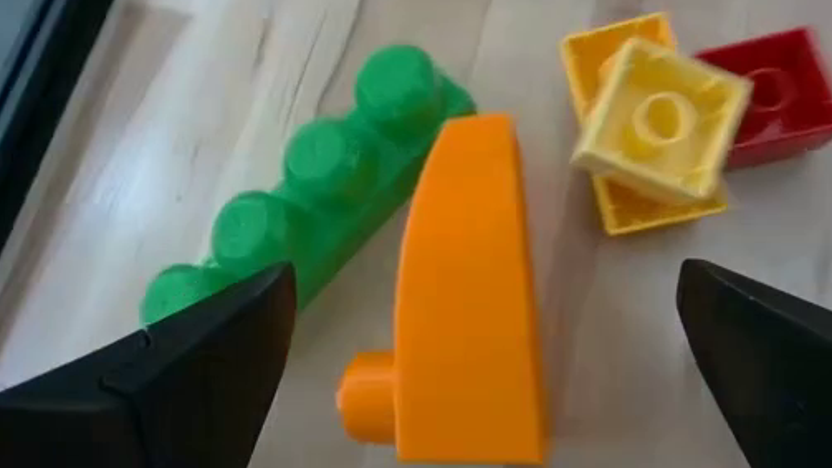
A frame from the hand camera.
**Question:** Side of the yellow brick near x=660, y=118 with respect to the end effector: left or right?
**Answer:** right

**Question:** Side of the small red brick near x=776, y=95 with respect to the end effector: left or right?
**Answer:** right

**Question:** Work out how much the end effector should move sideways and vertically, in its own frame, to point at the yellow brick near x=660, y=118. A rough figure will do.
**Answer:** right by 0.04 metres; up by 0.03 metres

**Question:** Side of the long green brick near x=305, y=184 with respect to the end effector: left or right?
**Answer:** left

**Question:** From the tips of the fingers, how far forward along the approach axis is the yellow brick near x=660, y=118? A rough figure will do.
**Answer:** 0.03 metres

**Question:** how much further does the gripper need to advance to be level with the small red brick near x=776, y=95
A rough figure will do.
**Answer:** 0.05 metres

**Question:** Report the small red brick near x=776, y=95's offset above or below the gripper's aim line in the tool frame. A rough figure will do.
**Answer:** up by 0.03 metres

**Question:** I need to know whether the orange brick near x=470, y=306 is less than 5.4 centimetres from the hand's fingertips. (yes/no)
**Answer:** yes

